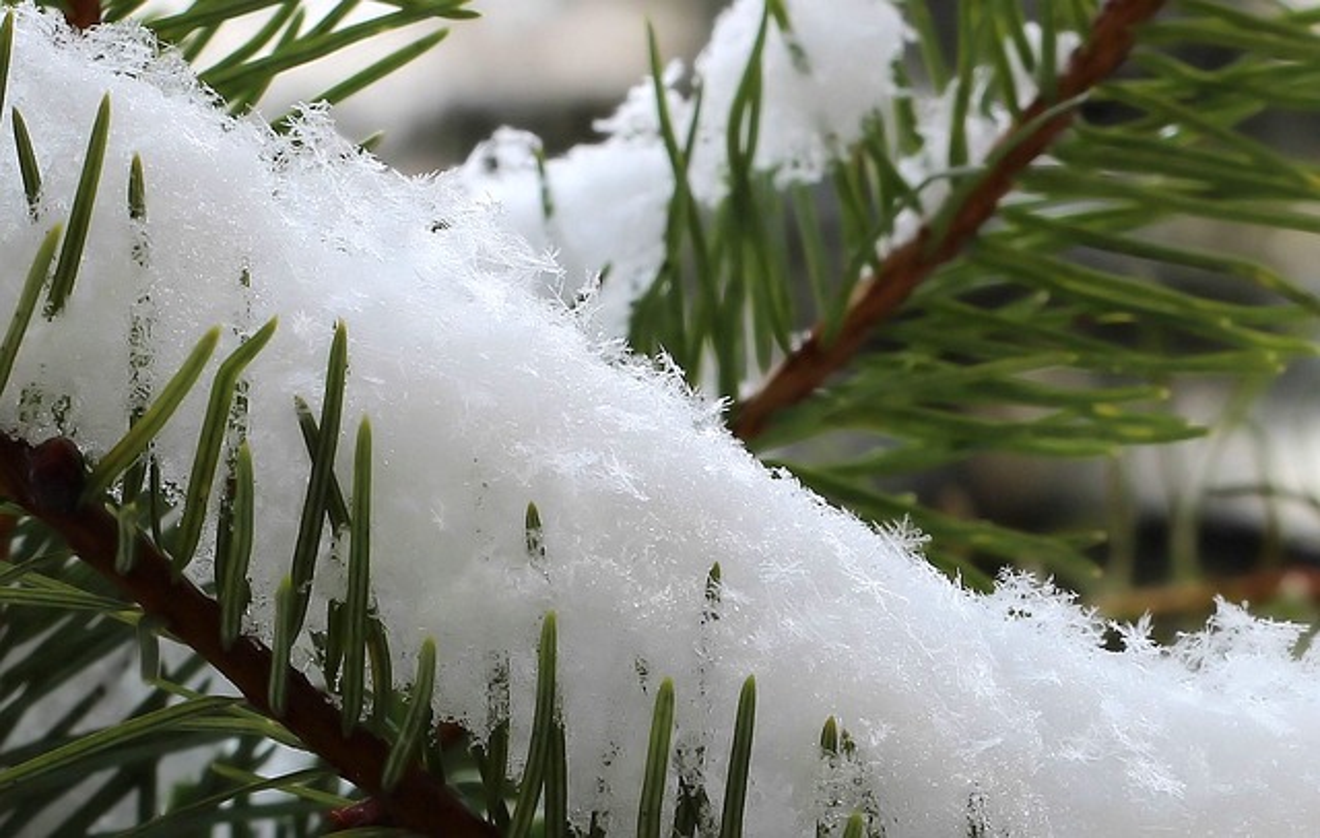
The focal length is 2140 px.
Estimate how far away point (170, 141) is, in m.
0.189
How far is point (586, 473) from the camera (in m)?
0.186
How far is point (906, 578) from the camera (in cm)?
19.2
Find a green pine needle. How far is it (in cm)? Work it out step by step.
Pixel: (151, 420)
Edges: (85, 500), (219, 329)
Apparent span = √((219 − 85)² + (500 − 329)²) = 217 px
Actual span ≈ 1.8 cm
Depth = focal length × actual span / apparent span = 2140 × 1.8 / 217 = 17.8 cm
